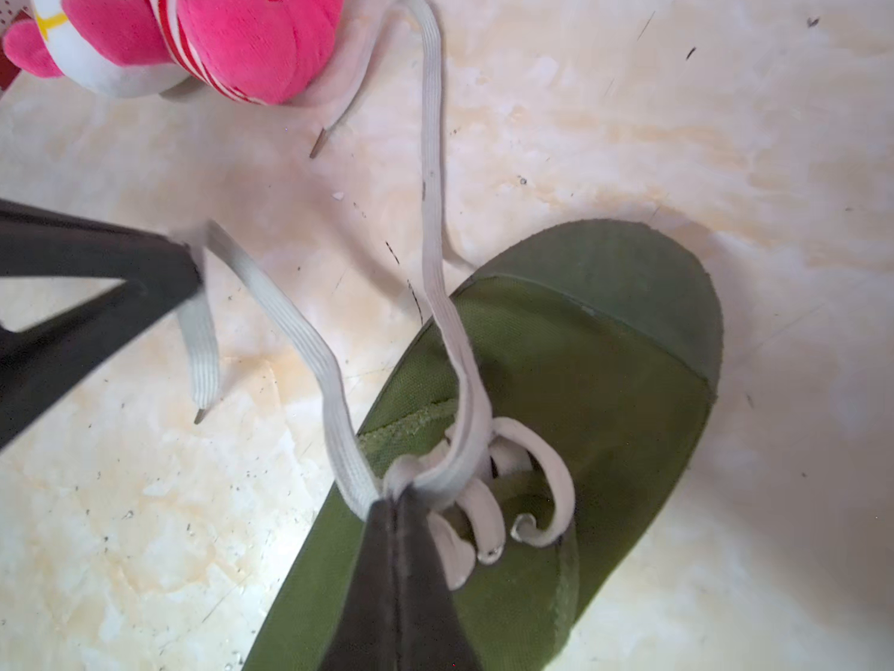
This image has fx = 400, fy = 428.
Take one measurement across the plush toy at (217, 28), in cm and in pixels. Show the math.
Actual size ~ 19.6 cm
Edge pixels: (11, 28), (336, 28)
Size in pixels = 336 - 11 = 325 px
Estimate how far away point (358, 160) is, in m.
0.23
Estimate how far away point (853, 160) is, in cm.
16.6
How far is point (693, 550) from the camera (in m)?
0.15
